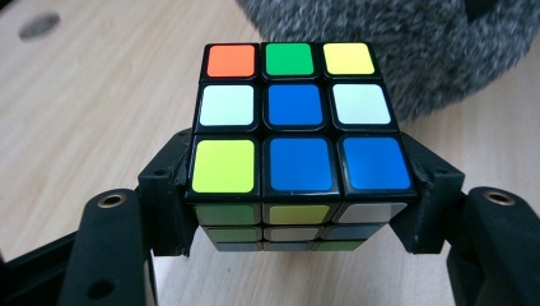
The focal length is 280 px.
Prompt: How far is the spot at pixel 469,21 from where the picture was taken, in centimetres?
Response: 11.2 centimetres

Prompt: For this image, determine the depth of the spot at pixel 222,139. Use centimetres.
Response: 7.6 centimetres

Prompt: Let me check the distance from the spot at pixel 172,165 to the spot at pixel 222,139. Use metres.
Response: 0.015 metres

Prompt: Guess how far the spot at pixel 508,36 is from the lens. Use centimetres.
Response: 11.9 centimetres

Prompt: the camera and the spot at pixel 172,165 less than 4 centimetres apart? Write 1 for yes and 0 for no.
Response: 0

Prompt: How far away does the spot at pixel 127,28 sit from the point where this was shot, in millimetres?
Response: 291 millimetres

